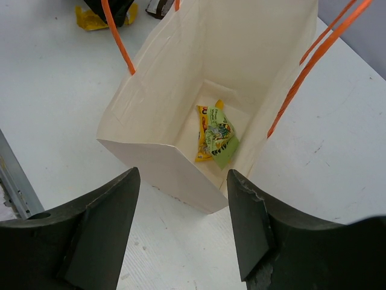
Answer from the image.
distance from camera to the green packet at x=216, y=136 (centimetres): 40.1
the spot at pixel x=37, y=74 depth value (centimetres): 48.3
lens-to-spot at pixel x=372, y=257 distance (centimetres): 3.5
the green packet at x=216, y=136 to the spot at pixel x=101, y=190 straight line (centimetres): 31.0
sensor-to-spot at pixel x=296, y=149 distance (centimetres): 45.1
